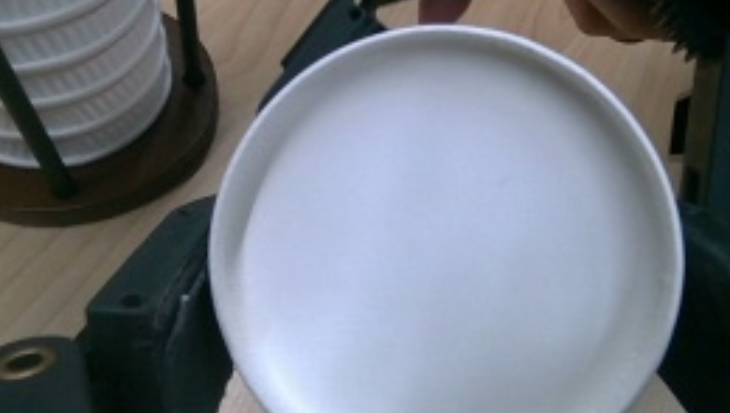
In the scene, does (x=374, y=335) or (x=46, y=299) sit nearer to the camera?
(x=374, y=335)

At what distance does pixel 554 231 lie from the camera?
0.247 ft

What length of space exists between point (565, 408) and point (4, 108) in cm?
17.9

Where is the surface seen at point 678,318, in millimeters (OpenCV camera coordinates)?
(43, 15, 83)

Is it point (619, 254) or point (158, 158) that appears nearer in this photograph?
point (619, 254)

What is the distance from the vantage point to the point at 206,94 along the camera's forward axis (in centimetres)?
23.6

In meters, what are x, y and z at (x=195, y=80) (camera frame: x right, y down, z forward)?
(-0.065, -0.048, 0.233)

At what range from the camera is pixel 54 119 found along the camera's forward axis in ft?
0.616

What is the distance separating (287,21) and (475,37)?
22.3 cm

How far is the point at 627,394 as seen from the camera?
71mm

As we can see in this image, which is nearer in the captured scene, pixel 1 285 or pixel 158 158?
pixel 1 285

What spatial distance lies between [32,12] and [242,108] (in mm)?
98

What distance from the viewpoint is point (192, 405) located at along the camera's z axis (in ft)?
0.252

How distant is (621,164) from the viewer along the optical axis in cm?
7.3

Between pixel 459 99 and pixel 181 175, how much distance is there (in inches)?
6.67

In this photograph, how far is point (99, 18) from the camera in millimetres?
173

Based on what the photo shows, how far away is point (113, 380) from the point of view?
0.070 metres

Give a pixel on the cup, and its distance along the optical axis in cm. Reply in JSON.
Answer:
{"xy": [447, 248], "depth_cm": 7.6}
